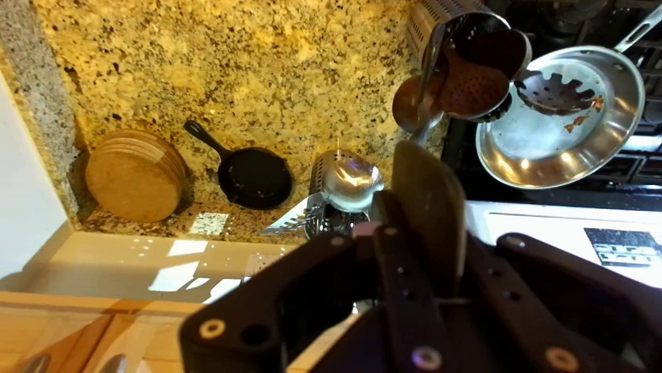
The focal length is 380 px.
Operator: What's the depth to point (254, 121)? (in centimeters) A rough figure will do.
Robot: 75
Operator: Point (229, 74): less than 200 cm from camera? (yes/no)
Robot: Yes.
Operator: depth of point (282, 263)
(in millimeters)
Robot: 108
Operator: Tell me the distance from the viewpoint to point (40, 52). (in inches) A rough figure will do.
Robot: 26
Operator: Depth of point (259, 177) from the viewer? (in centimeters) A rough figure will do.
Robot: 81
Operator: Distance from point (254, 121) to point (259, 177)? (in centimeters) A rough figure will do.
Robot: 13
